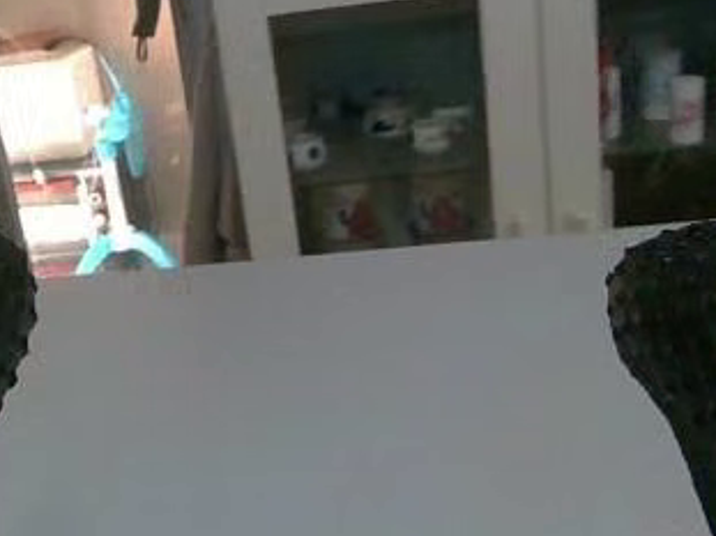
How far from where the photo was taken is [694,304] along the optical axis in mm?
95

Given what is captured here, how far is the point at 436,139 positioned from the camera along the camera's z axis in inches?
41.76

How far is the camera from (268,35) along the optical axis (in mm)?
1003

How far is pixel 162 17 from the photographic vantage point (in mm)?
1339

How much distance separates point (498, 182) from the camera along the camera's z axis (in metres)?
1.060

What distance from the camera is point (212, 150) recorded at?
1.274 meters

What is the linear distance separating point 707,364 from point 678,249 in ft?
0.041

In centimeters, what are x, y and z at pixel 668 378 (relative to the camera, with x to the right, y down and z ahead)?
(3.1, 1.1, 10.1)

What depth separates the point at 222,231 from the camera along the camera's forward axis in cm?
125.9

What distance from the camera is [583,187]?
105.6 centimetres

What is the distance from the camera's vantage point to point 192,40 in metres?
1.345

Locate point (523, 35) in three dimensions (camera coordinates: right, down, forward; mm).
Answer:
(173, -247, 992)

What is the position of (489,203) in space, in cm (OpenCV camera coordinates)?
(14.5, -7.5, 108.1)
